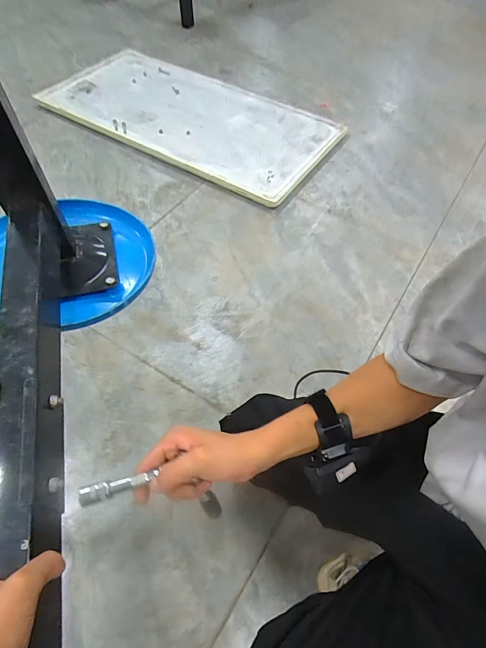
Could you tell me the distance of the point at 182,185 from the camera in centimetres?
127.0

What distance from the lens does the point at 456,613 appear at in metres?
0.235

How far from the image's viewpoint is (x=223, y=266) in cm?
103.6

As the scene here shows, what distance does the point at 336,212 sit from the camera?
1216mm

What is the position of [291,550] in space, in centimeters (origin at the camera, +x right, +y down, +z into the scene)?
(9.6, 44.6, 57.0)

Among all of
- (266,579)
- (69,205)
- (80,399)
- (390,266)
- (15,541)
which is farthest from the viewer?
(390,266)

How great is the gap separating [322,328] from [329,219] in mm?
472

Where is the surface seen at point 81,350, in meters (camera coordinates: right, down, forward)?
(-0.413, 0.078, 0.856)

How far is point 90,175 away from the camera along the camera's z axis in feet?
4.302

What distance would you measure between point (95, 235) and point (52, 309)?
0.170m

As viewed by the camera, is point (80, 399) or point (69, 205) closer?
point (69, 205)

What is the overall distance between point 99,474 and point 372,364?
625 mm

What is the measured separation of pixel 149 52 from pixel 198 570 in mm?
2300

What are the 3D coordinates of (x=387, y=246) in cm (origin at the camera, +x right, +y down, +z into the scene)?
(47.8, -24.2, 110.2)

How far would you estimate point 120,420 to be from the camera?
0.747 metres

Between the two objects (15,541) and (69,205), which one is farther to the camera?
(69,205)

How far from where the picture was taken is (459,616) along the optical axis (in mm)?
233

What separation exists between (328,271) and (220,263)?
0.330 metres

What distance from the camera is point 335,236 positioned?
3.698ft

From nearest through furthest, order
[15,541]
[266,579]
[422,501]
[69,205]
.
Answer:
[15,541] < [422,501] < [266,579] < [69,205]

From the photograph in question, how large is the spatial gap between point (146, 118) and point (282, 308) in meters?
1.120

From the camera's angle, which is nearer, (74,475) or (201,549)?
(201,549)

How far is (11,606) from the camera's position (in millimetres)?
194
